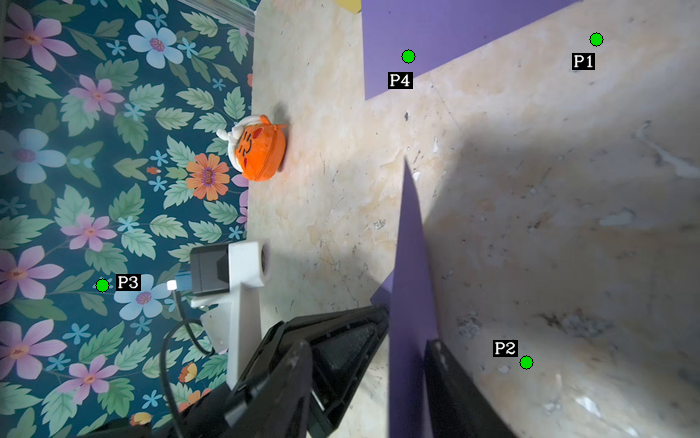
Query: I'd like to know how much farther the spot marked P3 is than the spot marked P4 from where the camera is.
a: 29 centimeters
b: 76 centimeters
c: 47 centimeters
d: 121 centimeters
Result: a
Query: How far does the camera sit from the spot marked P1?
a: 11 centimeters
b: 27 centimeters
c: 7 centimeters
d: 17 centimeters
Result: a
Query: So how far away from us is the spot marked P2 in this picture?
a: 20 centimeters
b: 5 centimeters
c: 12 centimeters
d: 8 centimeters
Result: c
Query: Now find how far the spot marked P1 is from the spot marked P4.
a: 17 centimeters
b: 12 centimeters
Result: b
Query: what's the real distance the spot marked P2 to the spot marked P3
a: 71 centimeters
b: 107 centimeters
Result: a
